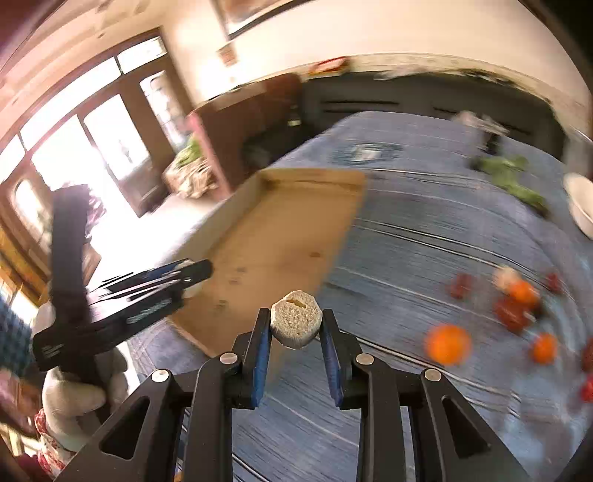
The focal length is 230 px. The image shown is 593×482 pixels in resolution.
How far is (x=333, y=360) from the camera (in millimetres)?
79

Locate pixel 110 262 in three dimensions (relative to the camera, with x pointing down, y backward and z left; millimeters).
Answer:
(79, -2153, 2264)

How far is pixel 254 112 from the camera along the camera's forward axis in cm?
136.5

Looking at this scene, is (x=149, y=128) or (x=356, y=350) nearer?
(x=356, y=350)

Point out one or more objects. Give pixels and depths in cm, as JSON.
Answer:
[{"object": "blue-clothed tabletop", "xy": [426, 237], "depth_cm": 24.0}]

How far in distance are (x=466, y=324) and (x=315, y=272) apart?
171 mm

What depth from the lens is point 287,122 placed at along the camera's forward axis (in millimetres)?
1498

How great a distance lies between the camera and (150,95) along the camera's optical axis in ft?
6.928

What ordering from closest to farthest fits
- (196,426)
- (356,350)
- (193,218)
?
(196,426) < (356,350) < (193,218)

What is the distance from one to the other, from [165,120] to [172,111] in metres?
0.173

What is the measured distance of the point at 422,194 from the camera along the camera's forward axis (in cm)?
28.1

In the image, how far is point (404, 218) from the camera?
270mm

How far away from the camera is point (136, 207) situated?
2622mm

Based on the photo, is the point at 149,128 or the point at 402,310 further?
the point at 149,128

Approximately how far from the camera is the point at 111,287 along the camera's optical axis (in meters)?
0.157

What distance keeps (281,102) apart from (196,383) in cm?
182.9

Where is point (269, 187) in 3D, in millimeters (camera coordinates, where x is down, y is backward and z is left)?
(-125, -404, 44)

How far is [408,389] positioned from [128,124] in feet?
11.669
